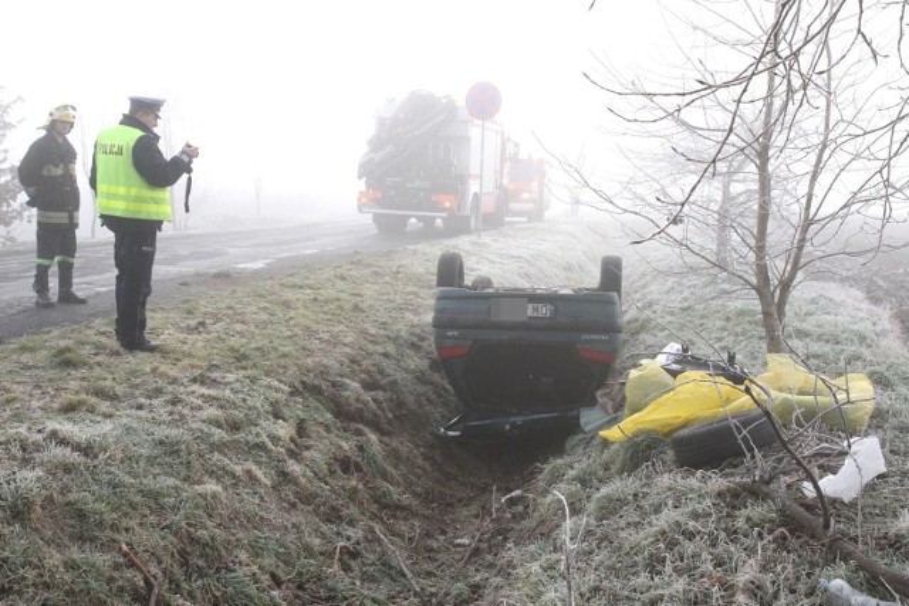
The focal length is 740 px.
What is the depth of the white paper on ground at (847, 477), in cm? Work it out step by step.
Opposite edges: (808, 497), (876, 436)
Actual size: about 39.5 cm
Apparent size = sqrt((876 - 808)^2 + (497 - 436)^2) = 91 px
Depth = focal length * actual size / apparent size = 740 * 39.5 / 91 = 321.2 cm
